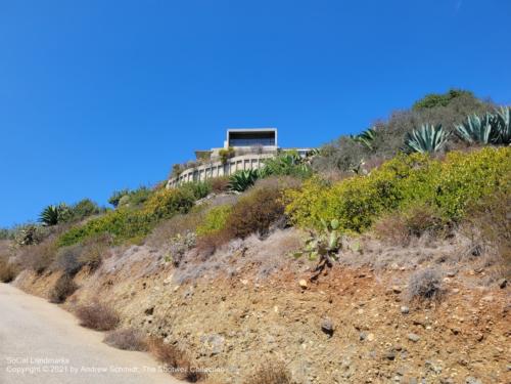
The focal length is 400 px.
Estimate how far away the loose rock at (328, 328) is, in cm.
566.4
